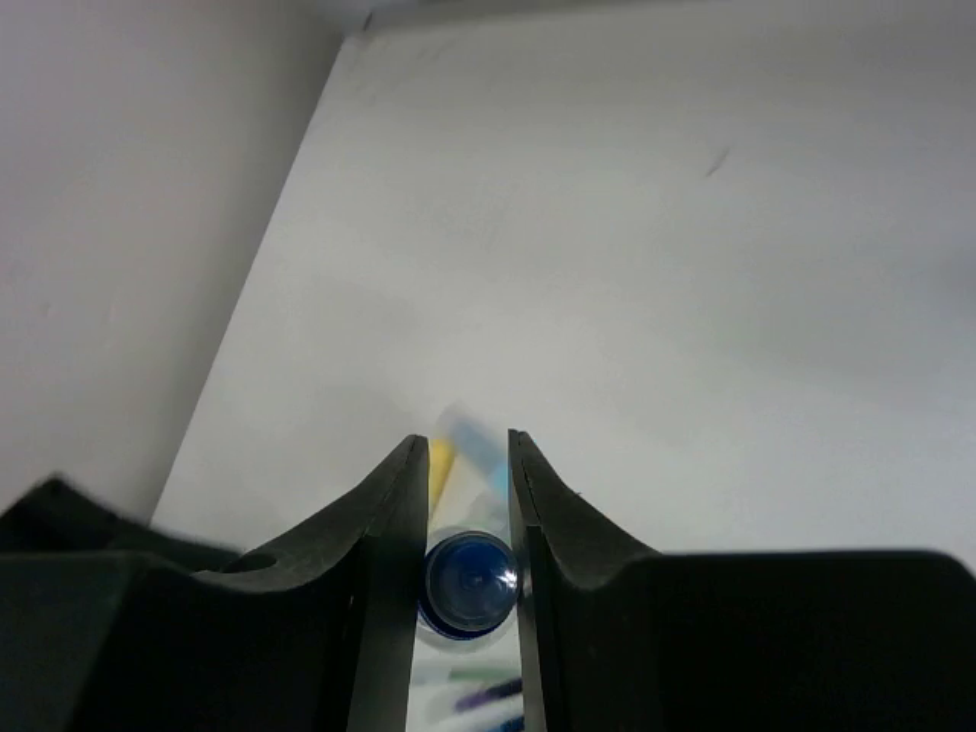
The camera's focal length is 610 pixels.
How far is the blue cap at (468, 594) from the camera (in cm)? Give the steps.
Actual span ≈ 2.0 cm
Opposite edges: (468, 531), (468, 638)
Span in the image = 638 − 531 = 107 px
Distance = focal length × actual span ÷ span in the image = 610 × 2.0 ÷ 107 = 11.4 cm
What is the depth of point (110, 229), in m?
0.667
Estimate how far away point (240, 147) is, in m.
0.738
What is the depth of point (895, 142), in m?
0.312
